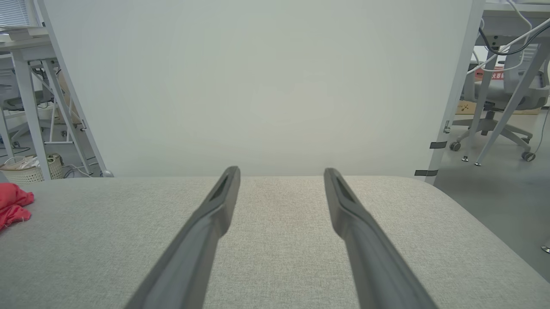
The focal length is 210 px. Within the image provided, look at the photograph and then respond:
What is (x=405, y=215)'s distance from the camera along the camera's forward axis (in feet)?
1.195

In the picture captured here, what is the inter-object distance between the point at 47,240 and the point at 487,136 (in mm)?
2491

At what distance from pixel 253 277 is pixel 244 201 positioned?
0.160 metres

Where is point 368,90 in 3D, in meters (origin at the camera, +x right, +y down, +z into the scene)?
(0.255, -0.174, 0.572)

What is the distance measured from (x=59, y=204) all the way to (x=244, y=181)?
1.261 ft

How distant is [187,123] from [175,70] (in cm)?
16.7

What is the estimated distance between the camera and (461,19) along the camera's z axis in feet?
1.559

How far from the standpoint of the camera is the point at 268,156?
70.0 centimetres

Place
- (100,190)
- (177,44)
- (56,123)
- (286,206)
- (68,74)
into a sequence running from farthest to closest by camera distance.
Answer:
(56,123), (68,74), (177,44), (100,190), (286,206)

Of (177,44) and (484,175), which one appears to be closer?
(177,44)

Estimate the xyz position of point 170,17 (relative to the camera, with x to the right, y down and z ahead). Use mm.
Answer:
(-282, -371, 561)

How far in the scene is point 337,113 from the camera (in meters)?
0.610

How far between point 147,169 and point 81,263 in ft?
1.872

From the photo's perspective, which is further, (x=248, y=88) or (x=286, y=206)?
(x=248, y=88)

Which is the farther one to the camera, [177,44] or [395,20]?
[177,44]

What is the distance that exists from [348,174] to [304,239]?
42.3cm

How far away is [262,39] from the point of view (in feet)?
1.817

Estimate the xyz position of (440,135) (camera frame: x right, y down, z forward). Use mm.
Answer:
(480, -53, 600)

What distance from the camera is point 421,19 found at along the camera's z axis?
48.7cm

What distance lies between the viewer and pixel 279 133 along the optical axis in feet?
2.165

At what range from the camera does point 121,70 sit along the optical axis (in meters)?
0.648

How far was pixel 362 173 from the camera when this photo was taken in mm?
678

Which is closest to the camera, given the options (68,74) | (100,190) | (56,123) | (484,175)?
(100,190)
